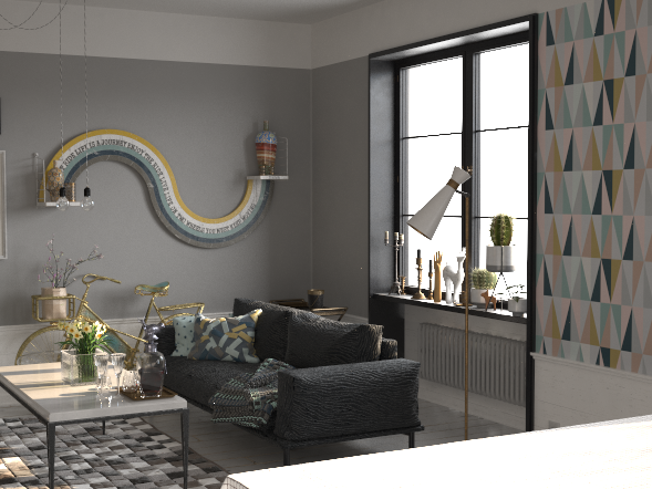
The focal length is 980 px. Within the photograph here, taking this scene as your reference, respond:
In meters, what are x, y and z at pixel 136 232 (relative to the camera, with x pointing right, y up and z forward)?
(-1.49, 0.09, 7.61)

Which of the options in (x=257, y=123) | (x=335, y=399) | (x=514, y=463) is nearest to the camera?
(x=514, y=463)

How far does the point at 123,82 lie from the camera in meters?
7.51

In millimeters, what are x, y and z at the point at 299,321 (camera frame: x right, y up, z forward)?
(-176, -499, 6369)

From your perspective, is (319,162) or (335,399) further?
(319,162)

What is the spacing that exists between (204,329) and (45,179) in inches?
66.4

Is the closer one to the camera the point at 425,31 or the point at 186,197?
the point at 425,31

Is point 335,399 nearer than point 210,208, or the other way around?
point 335,399

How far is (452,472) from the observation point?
2.73m

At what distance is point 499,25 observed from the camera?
6180 mm

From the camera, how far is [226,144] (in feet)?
26.1

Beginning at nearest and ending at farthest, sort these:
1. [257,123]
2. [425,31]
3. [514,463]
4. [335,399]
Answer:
[514,463] < [335,399] < [425,31] < [257,123]

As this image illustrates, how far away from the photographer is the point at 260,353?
22.0ft

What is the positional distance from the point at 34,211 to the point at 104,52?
1340 mm

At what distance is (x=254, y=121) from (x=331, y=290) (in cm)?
154

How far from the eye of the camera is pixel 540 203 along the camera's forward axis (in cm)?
596

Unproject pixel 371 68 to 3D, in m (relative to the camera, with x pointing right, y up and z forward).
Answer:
(0.34, 1.34, 7.48)

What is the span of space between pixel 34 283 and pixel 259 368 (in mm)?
2217

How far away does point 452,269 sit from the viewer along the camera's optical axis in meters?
6.86

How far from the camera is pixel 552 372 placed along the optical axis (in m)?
5.90

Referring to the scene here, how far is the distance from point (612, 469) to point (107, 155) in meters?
5.42

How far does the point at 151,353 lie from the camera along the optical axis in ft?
16.4

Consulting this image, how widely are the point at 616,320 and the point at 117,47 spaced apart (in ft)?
13.9
